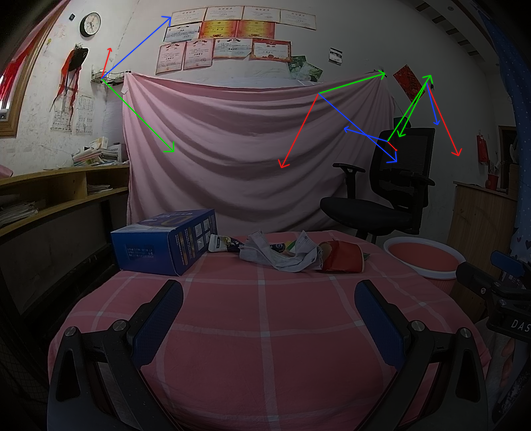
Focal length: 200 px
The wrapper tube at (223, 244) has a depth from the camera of 16.0 inches.
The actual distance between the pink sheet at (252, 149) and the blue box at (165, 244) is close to 39.7 inches.
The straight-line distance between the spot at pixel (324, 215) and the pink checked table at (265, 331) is 46.5 inches.
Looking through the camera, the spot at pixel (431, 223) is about 61.8 inches away.
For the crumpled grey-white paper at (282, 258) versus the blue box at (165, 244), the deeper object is the crumpled grey-white paper.
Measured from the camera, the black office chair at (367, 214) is 30.5 inches away.
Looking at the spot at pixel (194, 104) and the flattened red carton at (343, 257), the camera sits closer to the flattened red carton at (343, 257).
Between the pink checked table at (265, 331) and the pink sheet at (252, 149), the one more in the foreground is the pink checked table.
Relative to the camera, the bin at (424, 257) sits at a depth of 21.1 inches.
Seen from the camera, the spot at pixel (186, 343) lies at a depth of 6.7 inches.
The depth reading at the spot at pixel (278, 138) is 46.5 inches.
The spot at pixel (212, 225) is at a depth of 17.2 inches.
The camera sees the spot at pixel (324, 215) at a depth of 51.2 inches.
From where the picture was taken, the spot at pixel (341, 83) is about 44.2 inches away.
